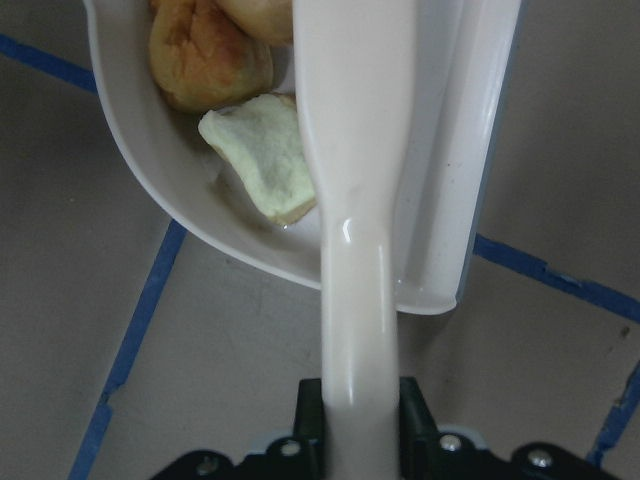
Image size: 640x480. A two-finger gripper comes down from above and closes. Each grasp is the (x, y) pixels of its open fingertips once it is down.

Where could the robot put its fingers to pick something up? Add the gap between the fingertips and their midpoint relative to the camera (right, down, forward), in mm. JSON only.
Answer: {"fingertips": [[421, 332], [438, 277]], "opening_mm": 30, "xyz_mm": [55, 33, 238]}

